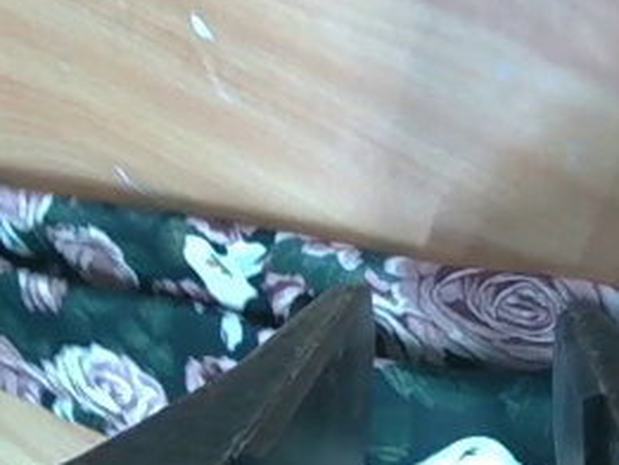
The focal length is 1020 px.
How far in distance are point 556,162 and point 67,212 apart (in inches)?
4.00

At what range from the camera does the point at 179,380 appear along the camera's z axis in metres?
0.20

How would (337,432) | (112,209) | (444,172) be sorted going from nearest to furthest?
(337,432) → (444,172) → (112,209)

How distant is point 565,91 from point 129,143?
0.09 meters

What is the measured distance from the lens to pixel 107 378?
0.699 ft

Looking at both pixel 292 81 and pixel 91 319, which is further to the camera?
pixel 91 319

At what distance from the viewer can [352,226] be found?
0.17 m

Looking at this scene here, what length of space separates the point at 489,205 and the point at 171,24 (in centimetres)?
6.0

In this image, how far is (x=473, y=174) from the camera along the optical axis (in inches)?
5.79

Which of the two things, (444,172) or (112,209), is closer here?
(444,172)

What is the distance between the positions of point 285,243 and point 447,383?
0.119ft

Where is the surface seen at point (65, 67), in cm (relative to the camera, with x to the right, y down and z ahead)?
(-4.2, -2.9, 19.0)

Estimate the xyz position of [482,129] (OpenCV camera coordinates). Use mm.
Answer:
(25, -15, 142)

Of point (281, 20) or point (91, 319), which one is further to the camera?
point (91, 319)

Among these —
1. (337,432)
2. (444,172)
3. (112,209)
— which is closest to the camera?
(337,432)

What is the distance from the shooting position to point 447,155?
14.8 centimetres

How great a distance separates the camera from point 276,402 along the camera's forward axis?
0.333 feet

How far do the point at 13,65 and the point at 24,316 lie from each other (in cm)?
5.2

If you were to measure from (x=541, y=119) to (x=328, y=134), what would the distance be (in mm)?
38

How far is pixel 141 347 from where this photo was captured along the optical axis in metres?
0.20

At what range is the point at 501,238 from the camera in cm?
14.9

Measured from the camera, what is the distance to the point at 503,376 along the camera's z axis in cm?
15.6

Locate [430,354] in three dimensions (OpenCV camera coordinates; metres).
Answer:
(0.020, 0.019, 0.163)
